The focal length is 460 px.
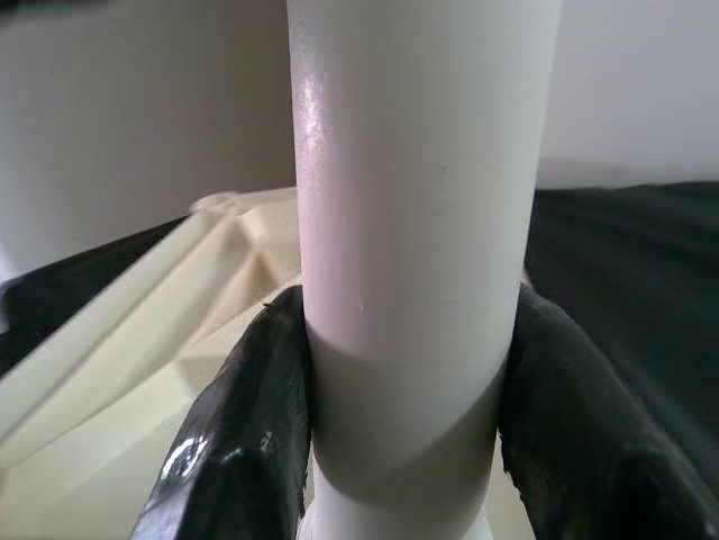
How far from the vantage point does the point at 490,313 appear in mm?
67

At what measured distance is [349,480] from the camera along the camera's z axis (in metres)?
0.077

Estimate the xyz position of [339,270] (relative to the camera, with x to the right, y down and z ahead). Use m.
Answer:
(-0.003, 0.001, 0.067)

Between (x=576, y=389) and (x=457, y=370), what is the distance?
0.016m

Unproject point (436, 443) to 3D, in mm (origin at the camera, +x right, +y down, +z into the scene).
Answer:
(12, 28, 71)

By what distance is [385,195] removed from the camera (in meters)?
0.061

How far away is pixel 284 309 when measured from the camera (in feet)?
0.257

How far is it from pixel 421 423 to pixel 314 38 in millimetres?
58

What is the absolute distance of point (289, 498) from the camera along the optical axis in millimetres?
61

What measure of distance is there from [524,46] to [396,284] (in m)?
0.035

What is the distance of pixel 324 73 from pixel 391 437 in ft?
0.179

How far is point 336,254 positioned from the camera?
0.218 ft

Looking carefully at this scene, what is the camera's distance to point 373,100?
0.193 feet

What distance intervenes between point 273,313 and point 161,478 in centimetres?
2.9

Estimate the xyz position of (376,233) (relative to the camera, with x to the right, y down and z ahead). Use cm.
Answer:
(0.2, -0.4, 6.3)

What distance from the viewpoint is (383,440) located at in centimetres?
7.1

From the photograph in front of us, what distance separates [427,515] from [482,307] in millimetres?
37

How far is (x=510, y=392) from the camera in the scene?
7.2 cm
